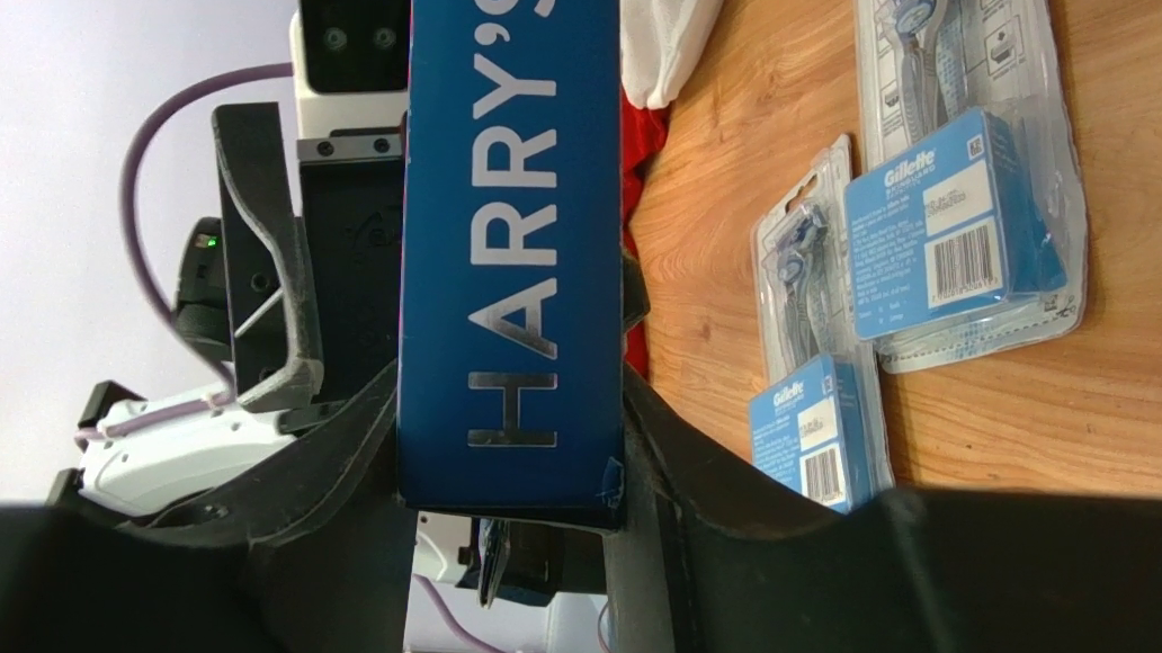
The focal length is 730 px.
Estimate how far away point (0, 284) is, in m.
0.844
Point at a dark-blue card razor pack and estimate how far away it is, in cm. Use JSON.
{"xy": [510, 322], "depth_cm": 10.6}
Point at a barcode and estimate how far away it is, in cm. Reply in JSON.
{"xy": [961, 255], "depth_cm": 24.8}
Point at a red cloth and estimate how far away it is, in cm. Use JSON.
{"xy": [645, 123], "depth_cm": 66.1}
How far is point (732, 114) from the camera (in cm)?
51.3
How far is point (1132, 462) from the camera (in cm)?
20.0
